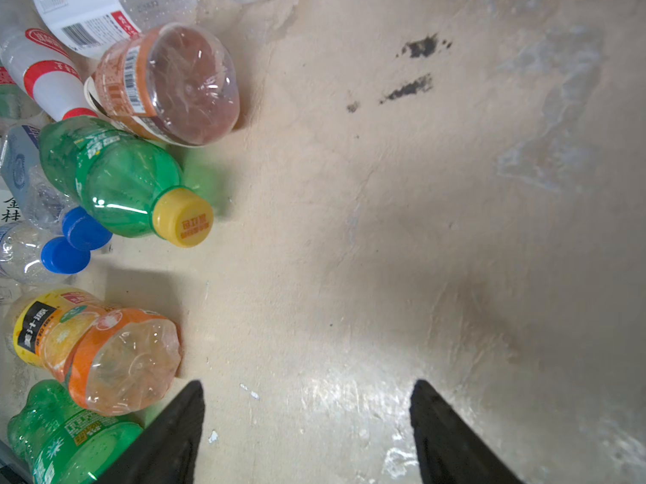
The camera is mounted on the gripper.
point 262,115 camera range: 179 mm
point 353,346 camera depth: 150 mm
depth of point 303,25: 166 mm
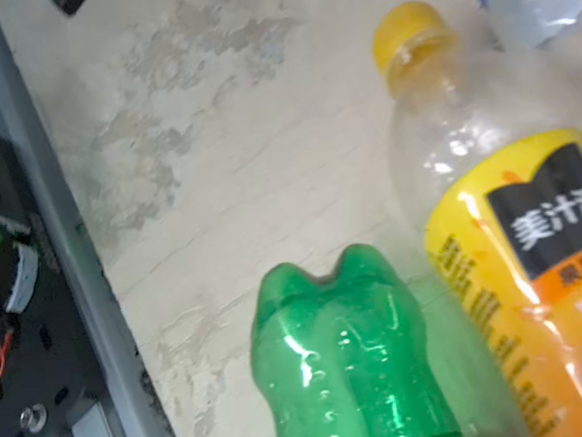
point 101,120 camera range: 376 mm
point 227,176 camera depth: 298 mm
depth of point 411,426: 143 mm
